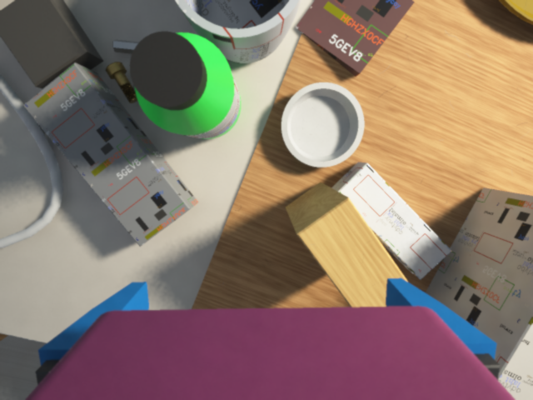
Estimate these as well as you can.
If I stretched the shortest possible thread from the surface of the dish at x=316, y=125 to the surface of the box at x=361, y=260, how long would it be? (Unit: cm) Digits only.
1
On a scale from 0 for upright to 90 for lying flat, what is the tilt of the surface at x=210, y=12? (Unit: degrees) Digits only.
90
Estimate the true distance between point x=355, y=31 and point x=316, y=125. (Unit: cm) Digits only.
7
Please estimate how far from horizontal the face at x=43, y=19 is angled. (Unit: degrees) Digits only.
0
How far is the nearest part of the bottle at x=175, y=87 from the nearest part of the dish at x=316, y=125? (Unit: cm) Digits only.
3
